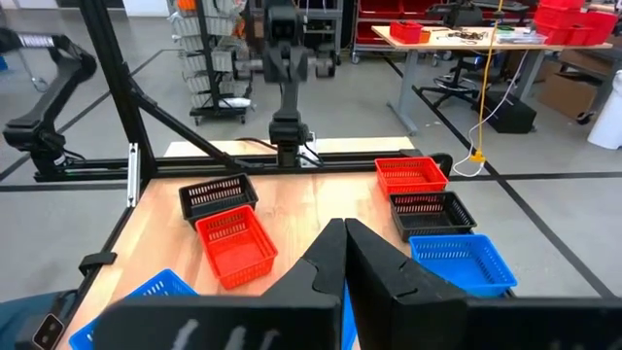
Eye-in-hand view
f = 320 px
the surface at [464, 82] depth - 3402mm
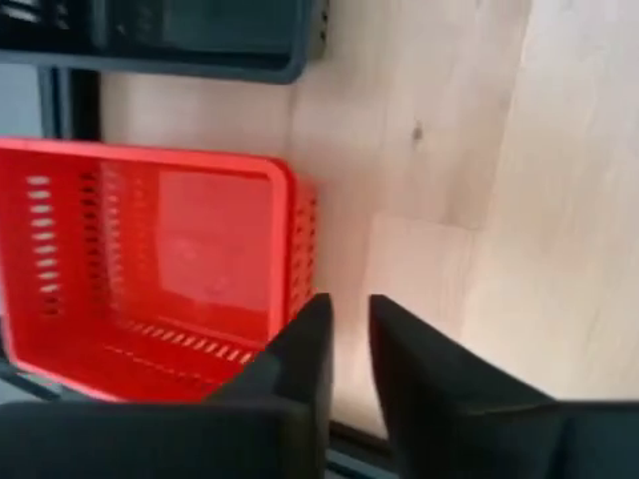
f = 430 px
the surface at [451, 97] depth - 167mm
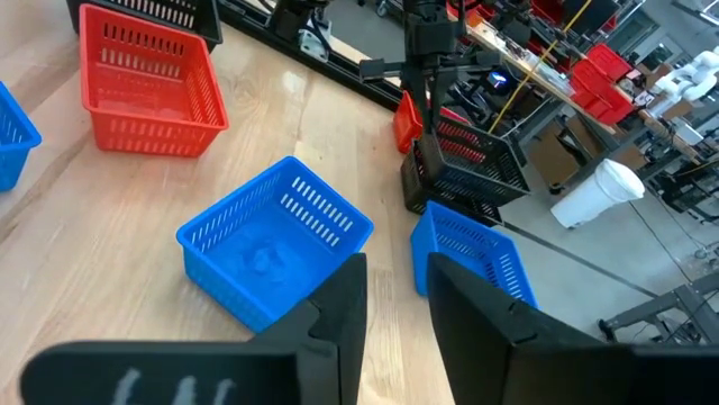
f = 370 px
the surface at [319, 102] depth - 568mm
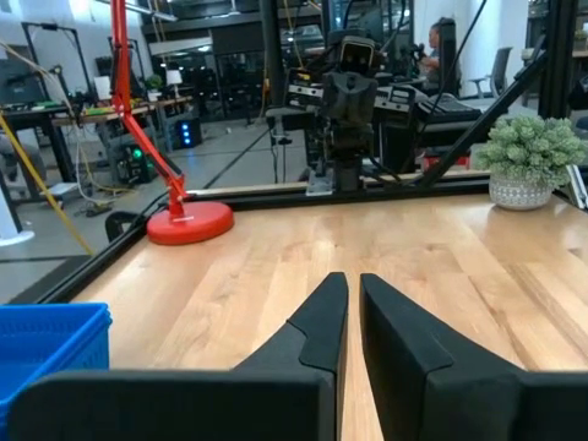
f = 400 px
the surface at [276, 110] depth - 1048mm
